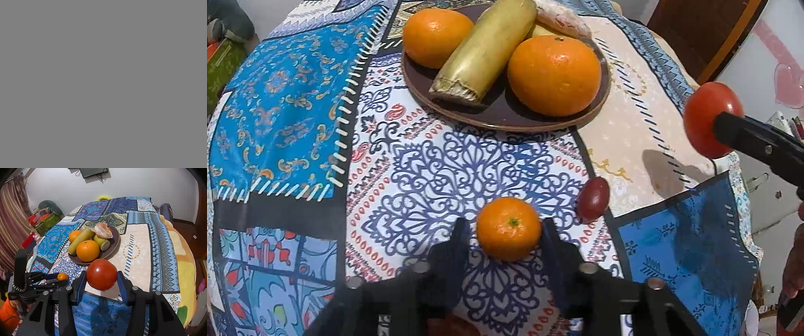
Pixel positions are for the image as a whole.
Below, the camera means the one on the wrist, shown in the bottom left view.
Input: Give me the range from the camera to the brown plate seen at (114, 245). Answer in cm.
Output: 23.6 centimeters
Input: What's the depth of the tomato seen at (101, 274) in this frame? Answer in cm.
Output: 10.0 centimeters
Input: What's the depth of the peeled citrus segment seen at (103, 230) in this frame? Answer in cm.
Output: 22.9 centimeters
